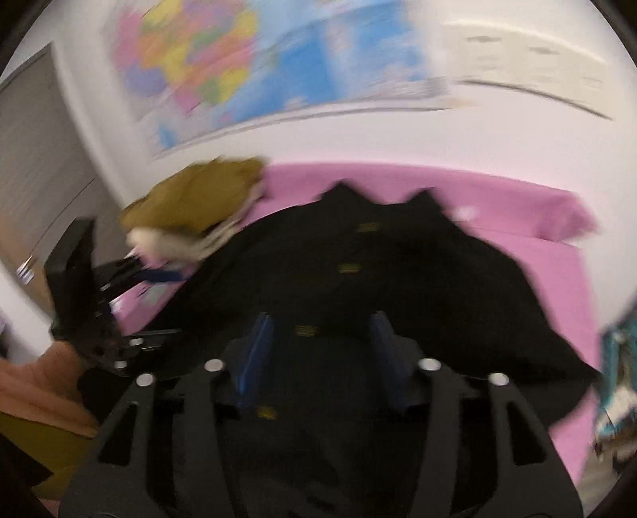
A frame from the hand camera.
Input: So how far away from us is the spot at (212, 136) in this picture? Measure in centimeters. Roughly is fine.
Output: 48 cm
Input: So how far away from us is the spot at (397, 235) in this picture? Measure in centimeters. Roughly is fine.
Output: 26 cm
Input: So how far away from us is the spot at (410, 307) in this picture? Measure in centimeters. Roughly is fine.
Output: 20 cm
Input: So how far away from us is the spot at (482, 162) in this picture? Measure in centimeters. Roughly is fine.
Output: 29 cm
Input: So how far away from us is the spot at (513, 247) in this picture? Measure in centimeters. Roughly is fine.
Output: 22 cm
